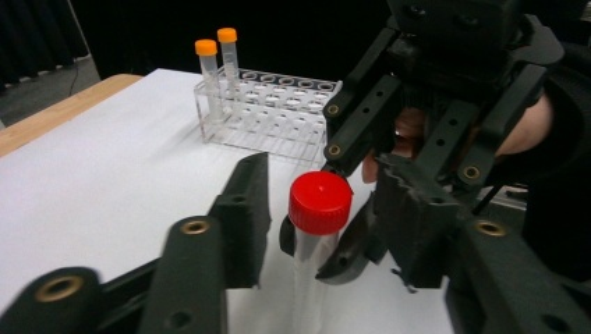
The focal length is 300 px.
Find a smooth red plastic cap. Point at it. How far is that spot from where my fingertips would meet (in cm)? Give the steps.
Where the fingertips would meet: pixel (323, 185), depth ~ 11.2 cm
Smooth red plastic cap: pixel (321, 194), depth ~ 10.0 cm
Forward = object depth - fingertip depth = 10.0 - 11.2 = -1.2 cm
Right of the fingertips ~ -0.2 cm
Down from the fingertips ~ 0.2 cm
Distance = sqrt(forward**2 + right**2 + down**2) = sqrt((-1.2)**2 + (-0.2)**2 + 0.2**2) = 1.2 cm
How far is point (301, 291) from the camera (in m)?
0.127
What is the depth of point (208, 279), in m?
0.055
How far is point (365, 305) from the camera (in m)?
0.221
